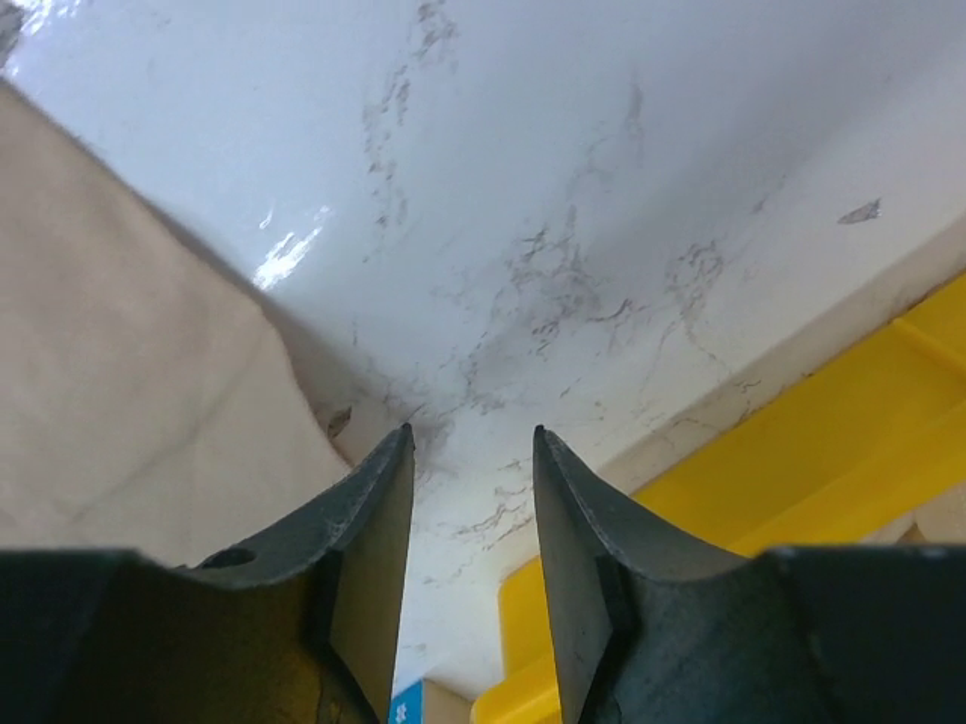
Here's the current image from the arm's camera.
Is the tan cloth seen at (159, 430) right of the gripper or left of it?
Left
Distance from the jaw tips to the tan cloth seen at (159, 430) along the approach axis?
0.9 inches
